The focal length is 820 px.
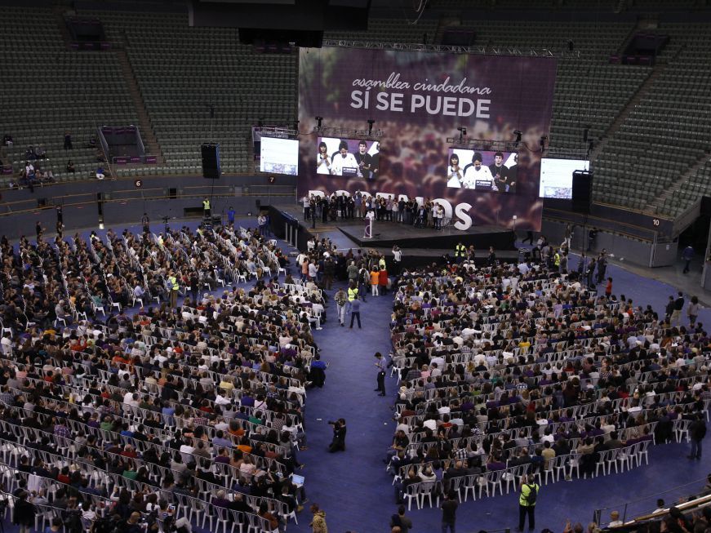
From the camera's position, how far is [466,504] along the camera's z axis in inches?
700

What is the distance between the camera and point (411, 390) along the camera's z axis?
20.7 meters

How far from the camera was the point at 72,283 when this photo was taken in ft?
92.5

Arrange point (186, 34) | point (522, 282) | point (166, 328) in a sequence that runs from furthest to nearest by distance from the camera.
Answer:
point (186, 34) > point (522, 282) > point (166, 328)

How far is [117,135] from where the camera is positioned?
146 ft

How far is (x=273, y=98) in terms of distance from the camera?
47563 millimetres

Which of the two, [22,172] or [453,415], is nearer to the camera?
[453,415]

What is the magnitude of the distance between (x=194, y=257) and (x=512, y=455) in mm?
17481

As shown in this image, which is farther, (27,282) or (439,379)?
(27,282)

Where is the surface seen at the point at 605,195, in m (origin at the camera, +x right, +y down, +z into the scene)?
(11.99, -3.41, 39.42)

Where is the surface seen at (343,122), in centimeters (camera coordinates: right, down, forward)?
(-56, -663, 3797)

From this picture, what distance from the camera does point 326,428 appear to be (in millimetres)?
20990

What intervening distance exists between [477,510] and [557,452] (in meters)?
2.35

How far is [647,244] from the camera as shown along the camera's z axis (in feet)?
118

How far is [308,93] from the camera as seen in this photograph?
3814cm

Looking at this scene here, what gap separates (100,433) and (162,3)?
38626 mm

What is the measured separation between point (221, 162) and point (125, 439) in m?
28.0

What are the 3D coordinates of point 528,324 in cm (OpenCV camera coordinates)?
(526, 176, 2500)

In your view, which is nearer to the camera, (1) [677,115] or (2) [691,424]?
(2) [691,424]

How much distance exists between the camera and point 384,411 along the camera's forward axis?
21855mm

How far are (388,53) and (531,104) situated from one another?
6641 millimetres

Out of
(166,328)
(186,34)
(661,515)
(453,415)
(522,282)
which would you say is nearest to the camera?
(661,515)

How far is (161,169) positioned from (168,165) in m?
0.58
